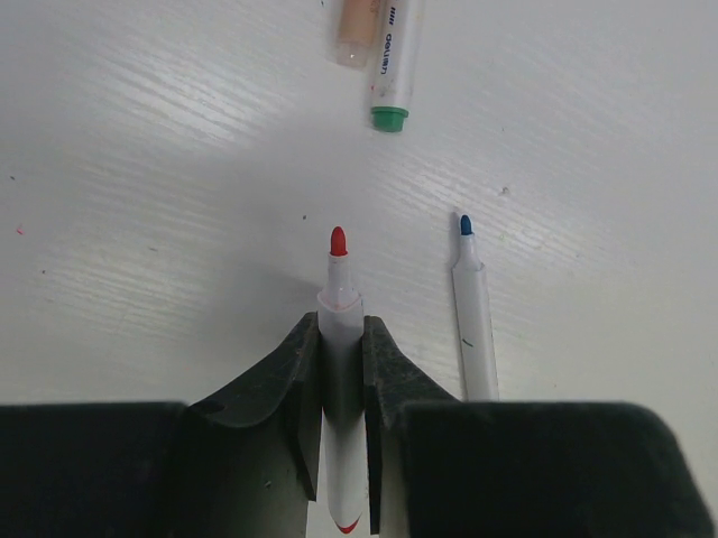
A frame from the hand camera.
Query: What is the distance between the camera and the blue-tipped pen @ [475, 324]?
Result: 17.4 cm
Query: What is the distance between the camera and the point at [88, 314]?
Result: 15.1 cm
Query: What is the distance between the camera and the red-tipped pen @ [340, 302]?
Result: 11.8 cm
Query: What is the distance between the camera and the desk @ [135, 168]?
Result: 14.2 cm
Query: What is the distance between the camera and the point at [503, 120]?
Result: 16.2 cm
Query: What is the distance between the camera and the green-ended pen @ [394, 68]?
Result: 14.3 cm
